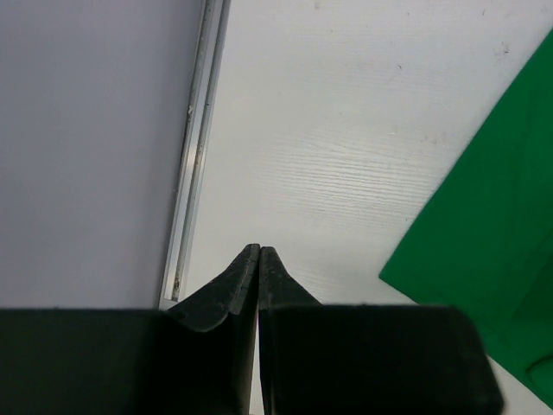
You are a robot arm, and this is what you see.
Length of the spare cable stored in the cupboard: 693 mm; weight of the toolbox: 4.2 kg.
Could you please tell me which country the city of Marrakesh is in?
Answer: Marrakesh is in Morocco.
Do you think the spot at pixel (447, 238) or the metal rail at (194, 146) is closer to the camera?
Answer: The spot at pixel (447, 238)
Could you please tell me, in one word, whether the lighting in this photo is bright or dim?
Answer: Dim
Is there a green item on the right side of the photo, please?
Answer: Yes, there is a green item on the right side.
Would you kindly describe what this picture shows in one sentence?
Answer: The picture shows a pale surface with a green, cloth-like item on the right, a metal strip beside a plain grey area on the left, and dark gripper fingers at the bottom.
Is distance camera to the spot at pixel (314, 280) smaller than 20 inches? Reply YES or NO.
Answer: YES
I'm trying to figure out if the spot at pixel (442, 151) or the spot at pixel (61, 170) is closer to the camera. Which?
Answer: The spot at pixel (61, 170)
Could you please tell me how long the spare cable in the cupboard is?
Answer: 693 mm
